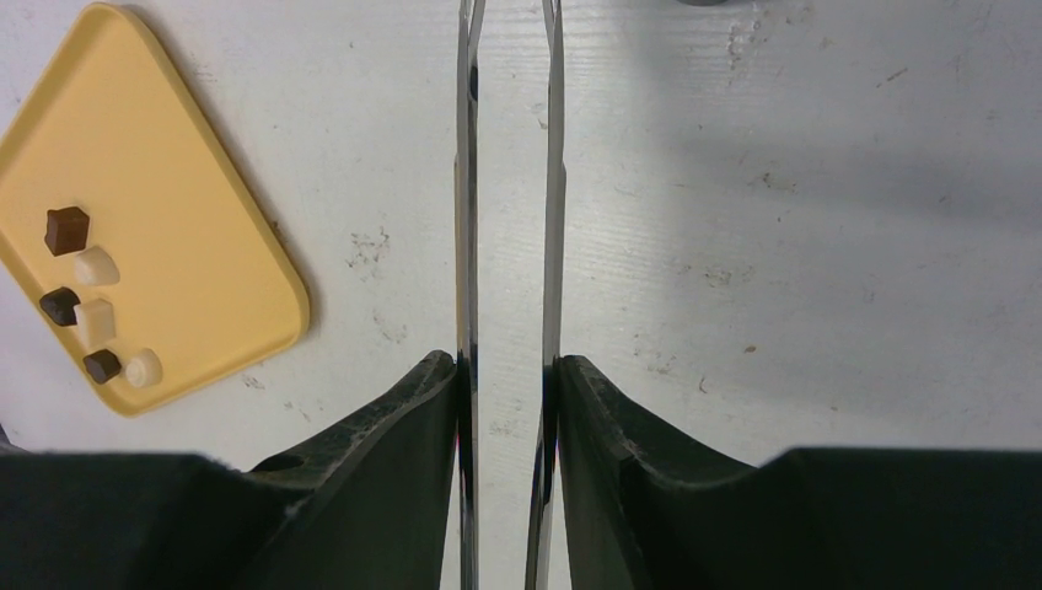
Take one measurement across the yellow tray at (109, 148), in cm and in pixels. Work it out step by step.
True span ≈ 22.7 cm
Edge pixels: (38, 81), (217, 379)
Span in the image = sqrt((217 - 38)^2 + (379 - 81)^2) = 348 px
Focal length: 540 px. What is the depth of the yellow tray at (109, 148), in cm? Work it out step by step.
Distance from the camera = focal length * true span / span in the image = 540 * 22.7 / 348 = 35.2 cm
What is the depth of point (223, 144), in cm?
31.2
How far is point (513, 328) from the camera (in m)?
0.280
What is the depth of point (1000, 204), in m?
0.178
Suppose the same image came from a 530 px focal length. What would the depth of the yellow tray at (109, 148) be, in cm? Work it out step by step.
Distance from the camera = focal length * true span / span in the image = 530 * 22.7 / 348 = 34.6 cm
